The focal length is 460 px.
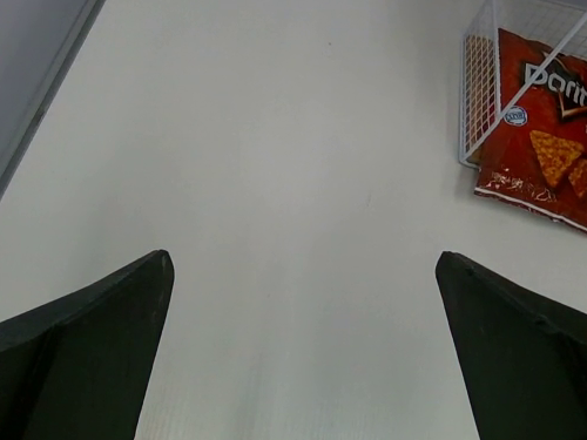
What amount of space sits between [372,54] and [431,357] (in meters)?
0.352

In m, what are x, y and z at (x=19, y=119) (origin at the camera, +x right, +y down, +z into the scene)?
(-0.280, -0.103, 0.472)

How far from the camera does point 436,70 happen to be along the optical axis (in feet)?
1.787

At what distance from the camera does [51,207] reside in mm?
418

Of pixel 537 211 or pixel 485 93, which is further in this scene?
pixel 485 93

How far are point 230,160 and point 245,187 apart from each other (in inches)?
1.33

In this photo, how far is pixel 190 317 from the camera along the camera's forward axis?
39.5cm

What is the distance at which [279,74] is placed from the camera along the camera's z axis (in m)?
0.512

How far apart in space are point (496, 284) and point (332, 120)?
0.408 meters

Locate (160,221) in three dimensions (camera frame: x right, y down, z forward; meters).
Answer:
(-0.122, 0.001, 0.426)

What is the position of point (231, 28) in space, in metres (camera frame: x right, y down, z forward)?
(-0.072, -0.225, 0.530)

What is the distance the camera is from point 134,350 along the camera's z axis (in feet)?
0.384

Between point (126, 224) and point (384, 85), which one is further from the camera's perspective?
point (384, 85)

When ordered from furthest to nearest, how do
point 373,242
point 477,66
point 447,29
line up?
point 447,29 → point 477,66 → point 373,242

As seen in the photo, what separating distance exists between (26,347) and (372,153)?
0.440 meters

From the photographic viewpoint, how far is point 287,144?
47.6 centimetres

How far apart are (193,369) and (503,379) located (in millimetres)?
318

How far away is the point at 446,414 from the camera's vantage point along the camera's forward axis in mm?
388

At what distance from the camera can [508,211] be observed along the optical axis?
47.6 centimetres

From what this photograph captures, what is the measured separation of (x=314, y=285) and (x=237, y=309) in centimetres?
7.1

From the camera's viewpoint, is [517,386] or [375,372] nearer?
[517,386]

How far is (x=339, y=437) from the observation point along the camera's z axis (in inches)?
14.63

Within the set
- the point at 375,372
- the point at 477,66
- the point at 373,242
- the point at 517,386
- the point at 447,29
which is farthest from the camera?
the point at 447,29
